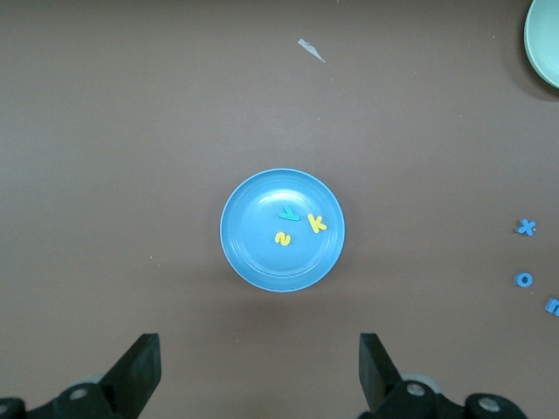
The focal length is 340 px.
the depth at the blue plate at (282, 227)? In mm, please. About 552 millimetres.
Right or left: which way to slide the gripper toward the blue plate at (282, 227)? Right.
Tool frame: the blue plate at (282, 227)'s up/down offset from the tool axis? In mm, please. 5 millimetres up.
